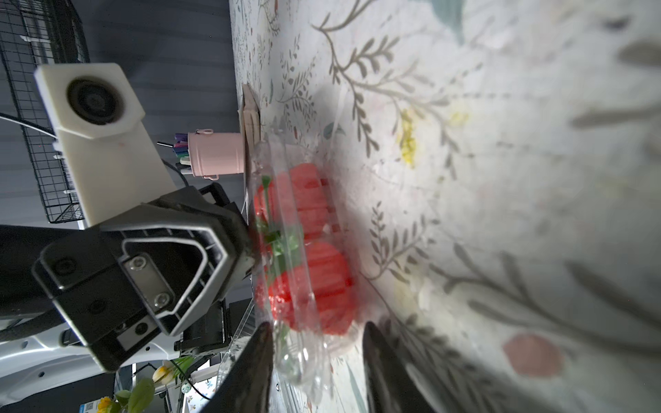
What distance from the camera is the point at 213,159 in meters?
0.506

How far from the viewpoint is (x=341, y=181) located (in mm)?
109

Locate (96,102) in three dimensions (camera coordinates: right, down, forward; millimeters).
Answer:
(-113, -47, 117)

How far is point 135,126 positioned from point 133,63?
0.584 meters

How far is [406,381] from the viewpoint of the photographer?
0.214ft

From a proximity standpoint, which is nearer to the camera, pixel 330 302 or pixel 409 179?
pixel 409 179

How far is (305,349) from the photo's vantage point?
8.6 cm

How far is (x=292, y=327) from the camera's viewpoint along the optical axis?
0.291 ft

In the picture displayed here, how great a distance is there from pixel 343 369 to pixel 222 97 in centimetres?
64.7

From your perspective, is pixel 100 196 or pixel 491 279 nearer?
pixel 491 279

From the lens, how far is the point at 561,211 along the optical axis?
1.50 inches

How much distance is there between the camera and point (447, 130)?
0.056m

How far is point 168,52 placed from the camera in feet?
1.816

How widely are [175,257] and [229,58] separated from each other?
0.616 meters

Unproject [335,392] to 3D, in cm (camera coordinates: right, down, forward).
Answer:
(0.9, 10.9, 14.3)

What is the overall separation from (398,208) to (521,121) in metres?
0.038

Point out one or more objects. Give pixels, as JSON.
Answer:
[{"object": "clear container", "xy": [307, 251]}]

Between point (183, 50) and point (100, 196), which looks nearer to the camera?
point (100, 196)
